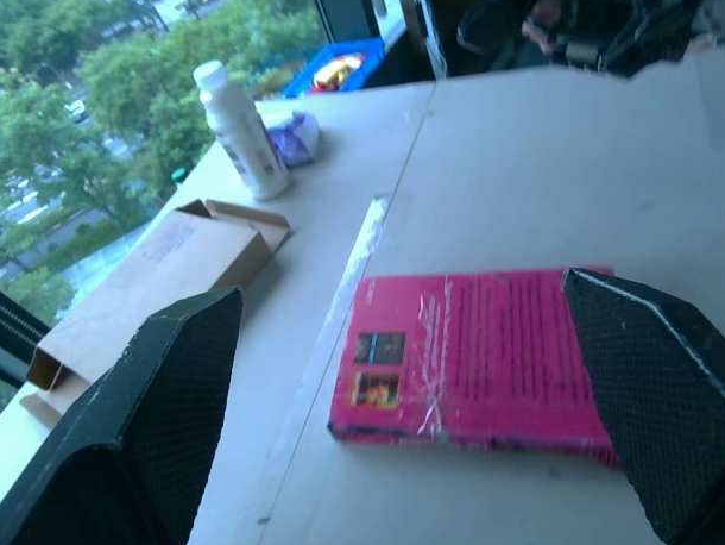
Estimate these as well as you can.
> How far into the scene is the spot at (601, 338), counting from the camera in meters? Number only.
0.087
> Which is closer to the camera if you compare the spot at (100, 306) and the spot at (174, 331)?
spot at (174, 331)
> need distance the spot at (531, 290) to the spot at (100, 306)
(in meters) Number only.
0.483
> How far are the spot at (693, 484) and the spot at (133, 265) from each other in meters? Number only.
0.621
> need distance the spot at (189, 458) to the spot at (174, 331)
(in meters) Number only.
0.020
